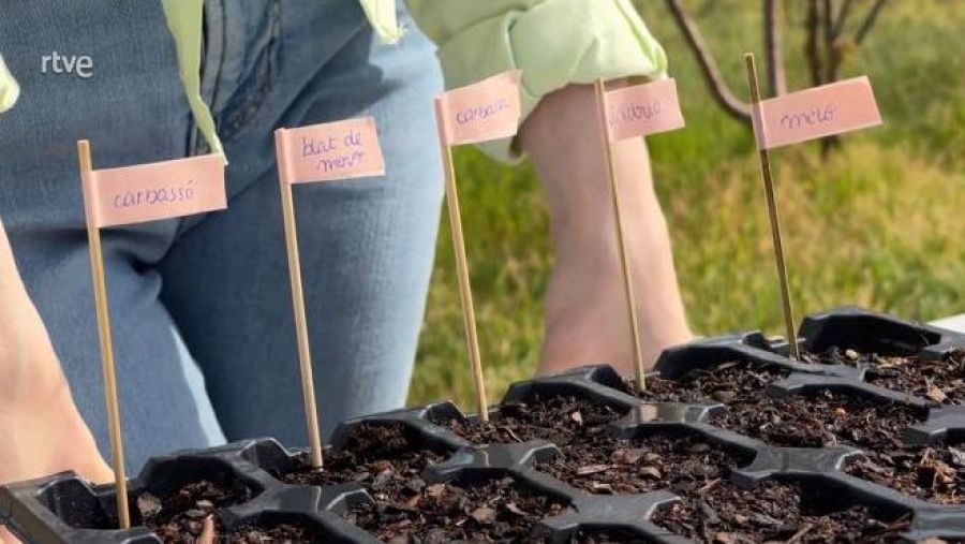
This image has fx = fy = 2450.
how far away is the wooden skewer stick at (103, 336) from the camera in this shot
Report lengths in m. 1.072 m
